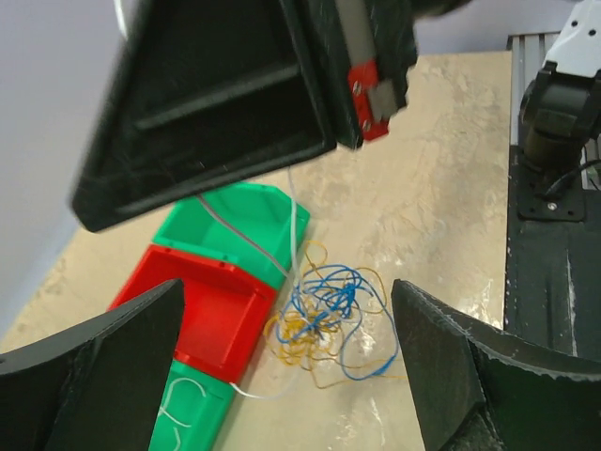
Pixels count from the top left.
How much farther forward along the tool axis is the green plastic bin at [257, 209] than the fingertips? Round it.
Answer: 0.30 m.
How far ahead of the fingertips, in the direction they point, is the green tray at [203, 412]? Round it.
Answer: 0.03 m.
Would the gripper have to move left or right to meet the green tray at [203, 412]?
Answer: Left.
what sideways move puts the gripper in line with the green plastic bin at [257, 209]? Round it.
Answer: Left: 0.06 m.
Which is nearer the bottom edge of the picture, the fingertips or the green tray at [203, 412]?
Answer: The green tray at [203, 412].
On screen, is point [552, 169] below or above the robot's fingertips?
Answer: Above.
